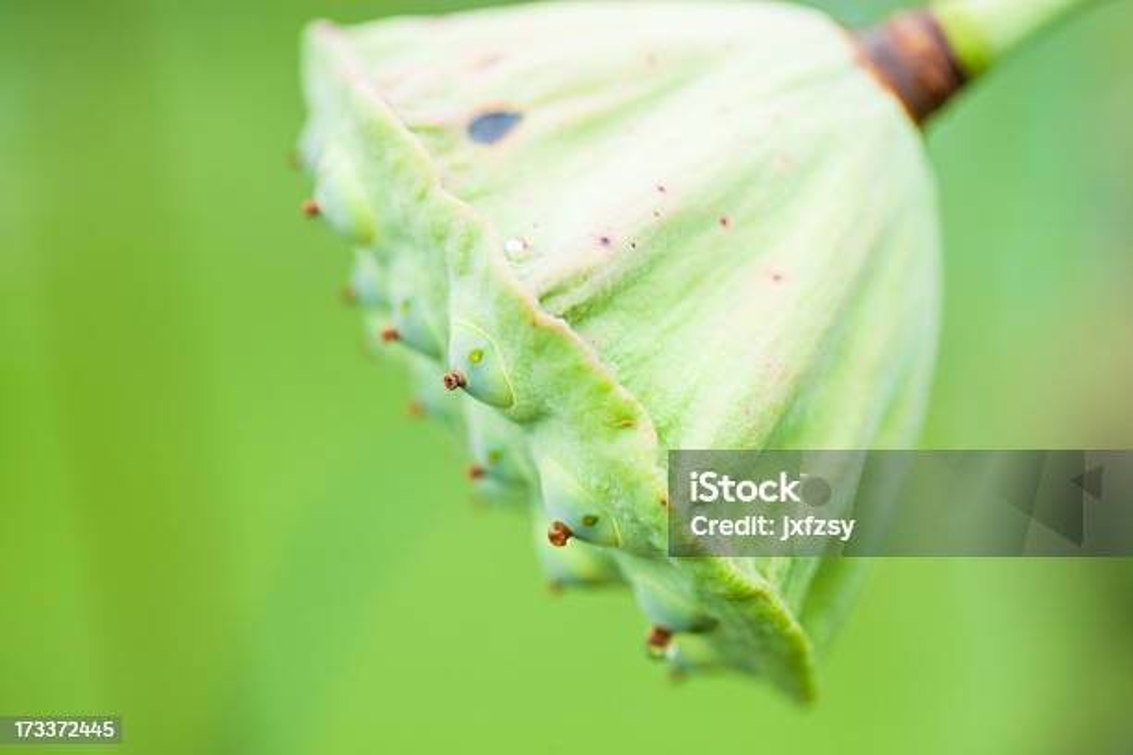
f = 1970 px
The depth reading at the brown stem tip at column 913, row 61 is 23.4 cm.
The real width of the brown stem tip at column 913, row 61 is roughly 1.2 cm.
